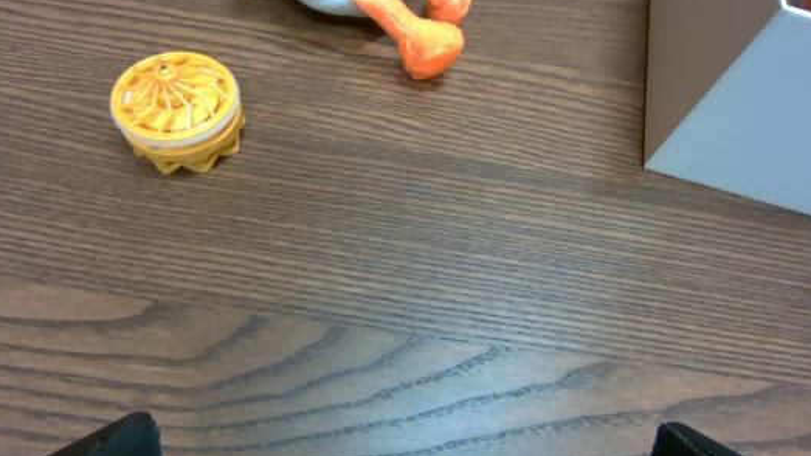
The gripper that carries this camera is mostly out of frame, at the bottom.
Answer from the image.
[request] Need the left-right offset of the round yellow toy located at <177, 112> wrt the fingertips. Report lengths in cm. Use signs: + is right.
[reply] -9
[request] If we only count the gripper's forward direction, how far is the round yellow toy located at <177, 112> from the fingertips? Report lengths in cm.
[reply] 14
